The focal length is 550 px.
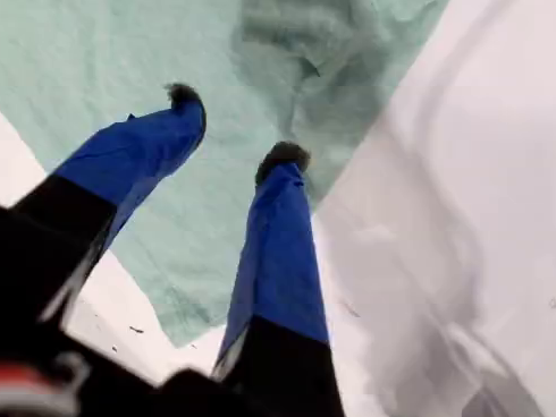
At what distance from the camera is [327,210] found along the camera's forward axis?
28.9cm

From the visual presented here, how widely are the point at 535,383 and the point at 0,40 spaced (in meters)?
0.345

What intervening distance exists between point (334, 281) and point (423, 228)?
5.9cm

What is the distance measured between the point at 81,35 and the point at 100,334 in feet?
0.674

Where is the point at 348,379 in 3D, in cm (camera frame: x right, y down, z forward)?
(4.1, 9.9, 32.7)

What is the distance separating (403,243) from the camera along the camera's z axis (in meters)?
0.282

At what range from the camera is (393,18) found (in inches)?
9.41

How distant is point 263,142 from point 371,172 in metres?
0.057

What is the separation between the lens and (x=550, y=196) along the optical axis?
248 mm

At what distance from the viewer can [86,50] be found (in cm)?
30.0

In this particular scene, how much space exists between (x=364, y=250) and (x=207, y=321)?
118 millimetres

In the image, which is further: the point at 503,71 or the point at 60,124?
the point at 60,124

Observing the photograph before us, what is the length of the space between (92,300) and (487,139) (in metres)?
0.271

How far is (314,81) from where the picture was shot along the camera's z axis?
25.9 centimetres

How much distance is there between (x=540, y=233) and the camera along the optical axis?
257 millimetres

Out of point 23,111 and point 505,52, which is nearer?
point 505,52

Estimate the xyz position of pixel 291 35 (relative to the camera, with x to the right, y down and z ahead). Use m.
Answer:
(0.006, -0.078, 0.251)

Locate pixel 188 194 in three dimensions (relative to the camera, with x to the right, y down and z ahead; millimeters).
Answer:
(-51, -8, 316)

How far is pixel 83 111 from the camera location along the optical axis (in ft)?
1.041

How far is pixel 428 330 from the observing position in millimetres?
296

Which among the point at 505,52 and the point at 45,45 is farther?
the point at 45,45
